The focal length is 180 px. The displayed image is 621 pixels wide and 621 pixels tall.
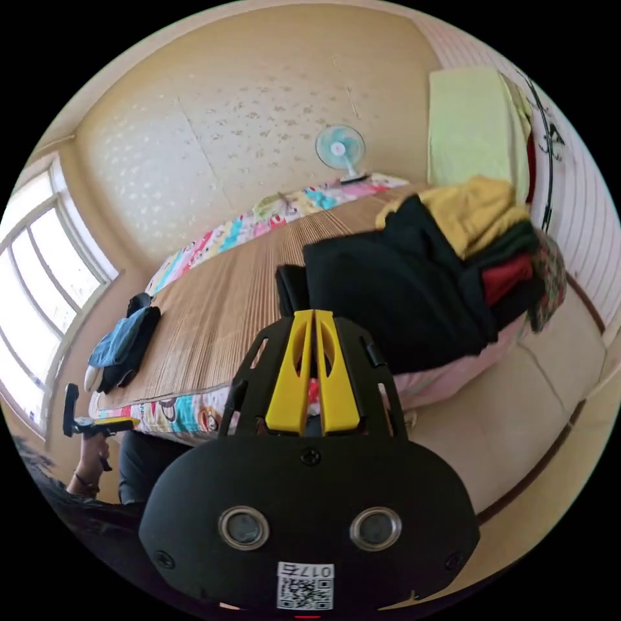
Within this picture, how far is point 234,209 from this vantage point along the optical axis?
1.530 m

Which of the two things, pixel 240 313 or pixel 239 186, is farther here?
pixel 239 186

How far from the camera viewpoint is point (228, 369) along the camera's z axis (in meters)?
0.409

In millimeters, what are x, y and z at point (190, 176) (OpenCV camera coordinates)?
(-1176, -1364, 1194)

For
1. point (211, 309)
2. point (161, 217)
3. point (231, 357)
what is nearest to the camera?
point (231, 357)

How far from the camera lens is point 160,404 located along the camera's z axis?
0.390 m

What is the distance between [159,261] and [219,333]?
2.051 meters

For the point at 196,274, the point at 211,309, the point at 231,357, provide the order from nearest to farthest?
1. the point at 231,357
2. the point at 211,309
3. the point at 196,274

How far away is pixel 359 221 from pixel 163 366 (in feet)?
3.190

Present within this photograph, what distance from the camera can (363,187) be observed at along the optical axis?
1.084m

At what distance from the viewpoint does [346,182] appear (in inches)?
49.69

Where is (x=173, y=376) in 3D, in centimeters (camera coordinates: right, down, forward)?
(-43.5, 18.5, 45.2)

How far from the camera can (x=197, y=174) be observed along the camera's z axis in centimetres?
120.9

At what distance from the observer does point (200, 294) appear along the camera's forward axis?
0.753 m

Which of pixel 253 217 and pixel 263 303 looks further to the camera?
pixel 253 217

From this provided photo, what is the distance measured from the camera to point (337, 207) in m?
0.929

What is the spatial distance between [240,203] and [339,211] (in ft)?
3.908

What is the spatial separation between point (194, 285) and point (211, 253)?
375 millimetres

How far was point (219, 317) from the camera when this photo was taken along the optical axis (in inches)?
22.60

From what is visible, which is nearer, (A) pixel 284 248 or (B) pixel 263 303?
(B) pixel 263 303

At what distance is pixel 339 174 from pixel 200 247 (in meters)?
1.477

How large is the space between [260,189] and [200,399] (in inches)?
71.14

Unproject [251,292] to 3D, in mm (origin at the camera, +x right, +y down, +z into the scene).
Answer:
(-209, -86, 607)
